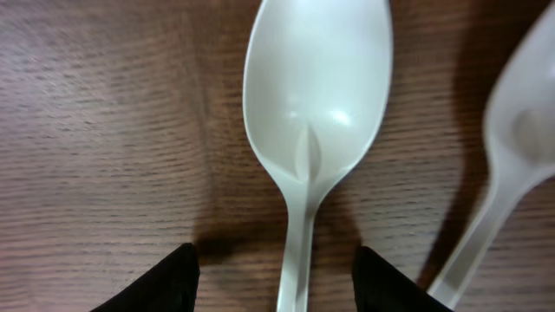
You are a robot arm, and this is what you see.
What's the range from the camera to the spot at pixel (x=171, y=97) (m)?

The spot at pixel (x=171, y=97) sits about 0.086 m away.

Camera-to-spot at pixel (x=551, y=166) range (m)?

Roughly 0.080 m.

Tell which is farther away: the spot at pixel (x=452, y=295) or the spot at pixel (x=516, y=62).

That's the spot at pixel (x=452, y=295).

In this picture, how far from the camera is the spot at pixel (x=460, y=89) (m)?

0.084 m or so.

How far is the spot at pixel (x=516, y=62) away from the spot at pixel (x=411, y=152) (m)?

They're about 0.035 m apart.

depth from camera for the spot at pixel (x=222, y=274)
Use m.

0.103 m.

how far away is the spot at pixel (x=411, y=152) from the camera in this shot
Use m.

Close to 0.090 m.

How much is the distance from the spot at pixel (x=460, y=89) to the spot at pixel (x=452, y=295) (m)?

The distance is about 0.073 m.

